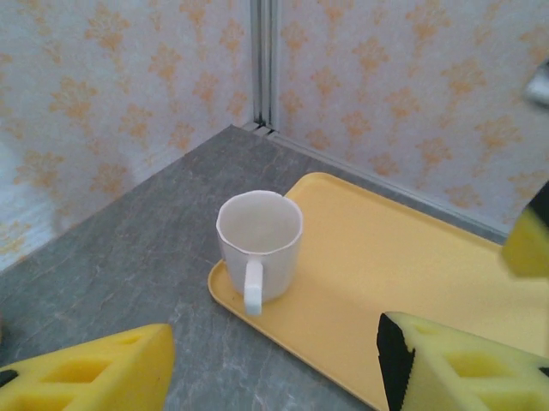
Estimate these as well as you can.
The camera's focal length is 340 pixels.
Checking the white ceramic mug near (260, 223) against the yellow tray near (376, 256), the one with less depth is the white ceramic mug.
For the white ceramic mug near (260, 223), the width is 8 cm.
Measured end to end, the white ceramic mug near (260, 223) is approximately 12 cm.
